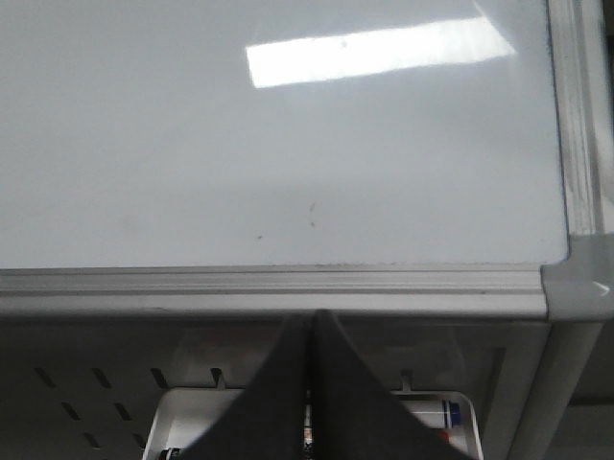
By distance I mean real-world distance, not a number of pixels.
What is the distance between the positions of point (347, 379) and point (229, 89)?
16.1cm

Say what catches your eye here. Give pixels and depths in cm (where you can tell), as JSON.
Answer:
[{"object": "white tray", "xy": [193, 413]}, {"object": "rail", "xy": [270, 288], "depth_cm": 20.5}]

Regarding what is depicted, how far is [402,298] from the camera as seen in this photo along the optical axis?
0.203 m

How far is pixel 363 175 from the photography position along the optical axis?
0.676 ft

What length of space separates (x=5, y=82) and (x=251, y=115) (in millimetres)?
117

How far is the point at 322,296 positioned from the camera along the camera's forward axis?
0.204 m

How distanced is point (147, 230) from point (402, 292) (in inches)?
4.61

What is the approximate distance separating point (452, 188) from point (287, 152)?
0.241ft

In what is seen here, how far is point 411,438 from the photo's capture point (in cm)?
6.5

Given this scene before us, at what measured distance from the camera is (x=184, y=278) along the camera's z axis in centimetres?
21.2

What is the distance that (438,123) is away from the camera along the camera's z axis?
0.678ft

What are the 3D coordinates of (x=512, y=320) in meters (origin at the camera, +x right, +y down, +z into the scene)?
(0.086, 0.043, 0.202)

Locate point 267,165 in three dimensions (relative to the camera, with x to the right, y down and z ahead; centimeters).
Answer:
(-2.0, -2.4, 20.9)

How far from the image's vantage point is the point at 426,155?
0.671 ft

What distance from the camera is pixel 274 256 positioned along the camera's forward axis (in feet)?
0.671
